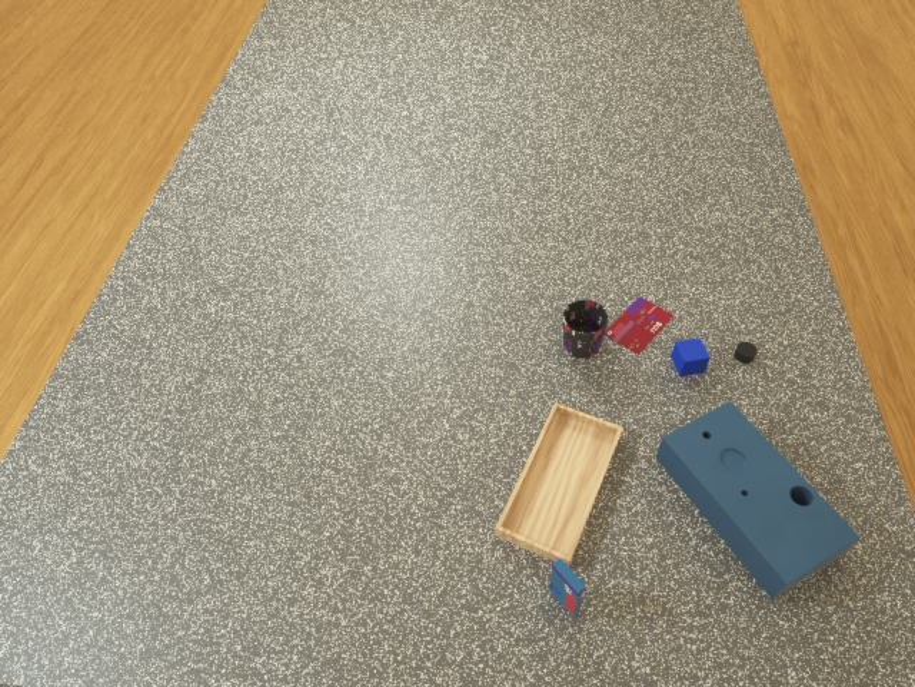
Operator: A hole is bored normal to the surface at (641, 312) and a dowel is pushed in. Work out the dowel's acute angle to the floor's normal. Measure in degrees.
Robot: 0
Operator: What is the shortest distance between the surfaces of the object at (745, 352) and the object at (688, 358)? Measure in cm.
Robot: 5
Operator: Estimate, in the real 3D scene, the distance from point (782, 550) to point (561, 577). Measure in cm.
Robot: 22
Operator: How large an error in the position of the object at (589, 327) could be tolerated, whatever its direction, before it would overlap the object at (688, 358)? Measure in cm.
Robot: 9
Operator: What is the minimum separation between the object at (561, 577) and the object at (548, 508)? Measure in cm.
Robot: 2
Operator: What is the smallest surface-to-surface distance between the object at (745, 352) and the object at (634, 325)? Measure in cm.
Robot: 9
